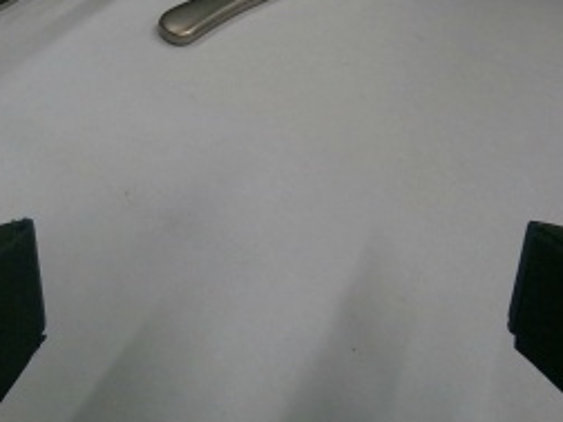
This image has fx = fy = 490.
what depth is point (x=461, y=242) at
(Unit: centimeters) 16.5 cm
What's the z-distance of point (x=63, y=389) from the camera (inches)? 4.3 in
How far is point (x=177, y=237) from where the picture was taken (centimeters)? 14.1 cm
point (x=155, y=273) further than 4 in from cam yes
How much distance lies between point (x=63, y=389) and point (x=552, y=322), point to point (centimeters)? 10.0 cm
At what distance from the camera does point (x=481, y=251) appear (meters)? 0.165 m
